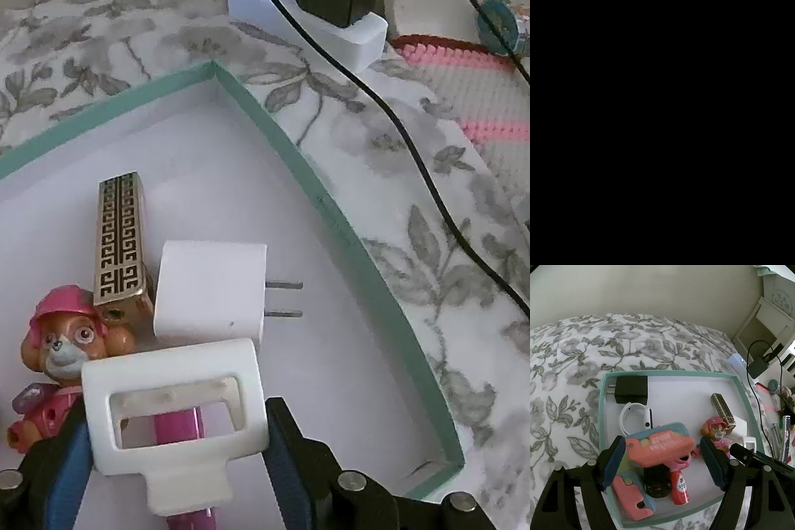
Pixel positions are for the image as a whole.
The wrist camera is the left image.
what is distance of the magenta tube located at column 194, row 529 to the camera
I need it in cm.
The depth of the magenta tube located at column 194, row 529 is 12.5 centimeters.
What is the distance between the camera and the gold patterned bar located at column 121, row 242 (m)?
From the viewpoint of this photo, the gold patterned bar located at column 121, row 242 is 0.151 meters away.
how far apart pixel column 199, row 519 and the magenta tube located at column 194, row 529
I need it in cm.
Going straight from pixel column 199, row 519 to the magenta tube located at column 194, row 529 covers 0.5 centimeters.
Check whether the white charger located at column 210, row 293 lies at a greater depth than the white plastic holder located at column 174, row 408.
Yes.
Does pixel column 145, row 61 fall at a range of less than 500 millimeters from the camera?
Yes.
